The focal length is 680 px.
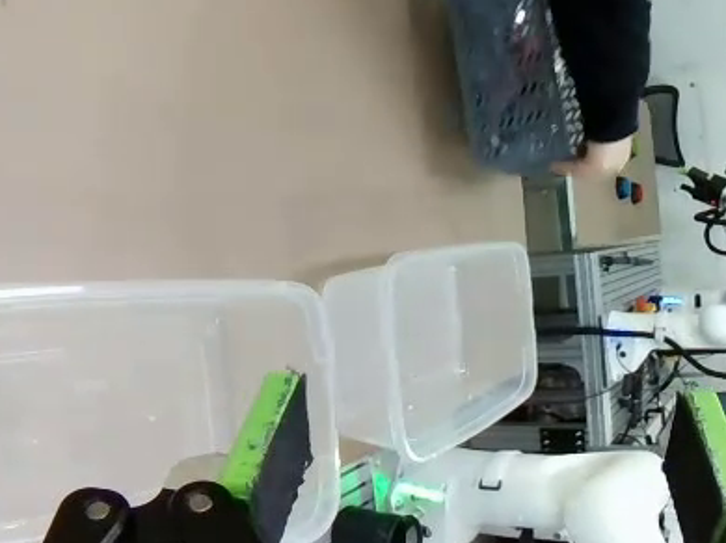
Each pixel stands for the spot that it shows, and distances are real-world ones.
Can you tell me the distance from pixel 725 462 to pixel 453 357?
2.651ft

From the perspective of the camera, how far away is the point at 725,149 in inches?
127.22

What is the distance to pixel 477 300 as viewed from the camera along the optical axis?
967 mm

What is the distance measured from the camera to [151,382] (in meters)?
0.53

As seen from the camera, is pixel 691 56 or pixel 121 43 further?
pixel 691 56

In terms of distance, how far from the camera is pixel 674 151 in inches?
132.05

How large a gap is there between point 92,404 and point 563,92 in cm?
62.2

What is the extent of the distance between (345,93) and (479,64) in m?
0.21

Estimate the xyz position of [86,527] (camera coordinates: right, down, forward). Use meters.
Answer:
(-0.046, 0.042, 0.100)

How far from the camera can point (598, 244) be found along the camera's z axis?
2115 millimetres

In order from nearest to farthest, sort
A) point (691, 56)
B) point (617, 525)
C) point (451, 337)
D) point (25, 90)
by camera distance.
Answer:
point (25, 90)
point (617, 525)
point (451, 337)
point (691, 56)

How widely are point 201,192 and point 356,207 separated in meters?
0.22

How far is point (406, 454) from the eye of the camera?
2.076 ft

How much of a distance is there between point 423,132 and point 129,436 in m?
0.55

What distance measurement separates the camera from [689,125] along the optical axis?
3346mm

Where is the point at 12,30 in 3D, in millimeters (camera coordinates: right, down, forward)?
(-264, -170, 431)

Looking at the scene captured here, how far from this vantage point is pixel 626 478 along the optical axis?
0.85 m

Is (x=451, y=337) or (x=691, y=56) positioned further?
(x=691, y=56)

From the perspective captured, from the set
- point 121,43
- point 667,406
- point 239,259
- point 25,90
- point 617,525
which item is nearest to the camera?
point 25,90

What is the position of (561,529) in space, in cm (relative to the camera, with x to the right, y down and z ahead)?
(26.9, 36.7, 87.5)

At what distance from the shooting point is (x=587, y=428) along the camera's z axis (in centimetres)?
198.5

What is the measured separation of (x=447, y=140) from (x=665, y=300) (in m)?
1.92

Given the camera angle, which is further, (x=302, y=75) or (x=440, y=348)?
(x=440, y=348)
